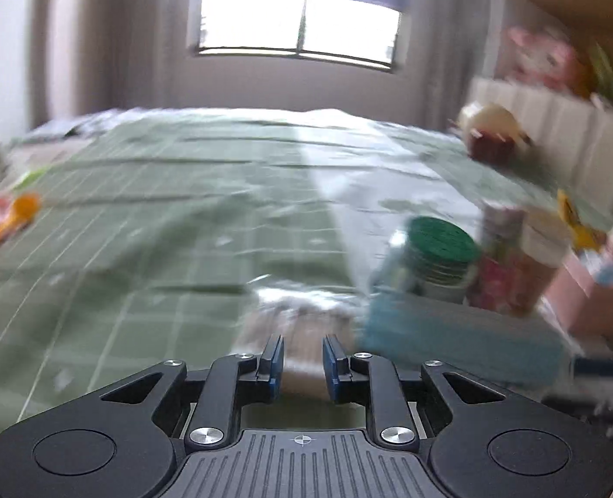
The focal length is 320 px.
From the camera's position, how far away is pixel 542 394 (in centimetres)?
18.8

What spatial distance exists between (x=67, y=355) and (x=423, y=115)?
237.5 cm

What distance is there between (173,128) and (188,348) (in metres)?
0.751

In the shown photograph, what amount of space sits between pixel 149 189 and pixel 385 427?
450 millimetres

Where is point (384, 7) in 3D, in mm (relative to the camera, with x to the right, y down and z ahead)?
(541, -1679, 1745)

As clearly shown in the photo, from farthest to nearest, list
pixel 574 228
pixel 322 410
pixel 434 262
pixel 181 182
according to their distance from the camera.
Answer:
pixel 181 182 > pixel 574 228 > pixel 434 262 > pixel 322 410

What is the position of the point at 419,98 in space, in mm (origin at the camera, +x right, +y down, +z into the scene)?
(791, -1064, 2012)

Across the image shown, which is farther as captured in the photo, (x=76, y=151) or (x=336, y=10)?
(x=336, y=10)

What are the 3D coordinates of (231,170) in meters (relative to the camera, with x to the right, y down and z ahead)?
(-0.125, -0.131, 0.520)

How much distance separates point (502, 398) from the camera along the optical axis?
0.066m

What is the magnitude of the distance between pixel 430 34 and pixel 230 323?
2.358 metres

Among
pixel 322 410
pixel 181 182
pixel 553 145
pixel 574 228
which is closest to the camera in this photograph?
pixel 322 410

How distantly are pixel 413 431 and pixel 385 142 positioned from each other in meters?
0.885

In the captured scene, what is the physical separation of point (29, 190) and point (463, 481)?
0.640 metres

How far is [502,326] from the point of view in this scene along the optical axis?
0.200m

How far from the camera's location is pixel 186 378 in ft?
0.285

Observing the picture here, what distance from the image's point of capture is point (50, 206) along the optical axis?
36.0 cm

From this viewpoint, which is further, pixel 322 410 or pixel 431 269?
pixel 431 269

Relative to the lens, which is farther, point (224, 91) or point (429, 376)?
point (224, 91)

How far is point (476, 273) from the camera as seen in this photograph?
0.229 m

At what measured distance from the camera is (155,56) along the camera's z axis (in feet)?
5.283

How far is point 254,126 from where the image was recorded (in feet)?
2.787

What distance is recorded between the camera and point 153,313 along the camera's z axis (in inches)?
8.94
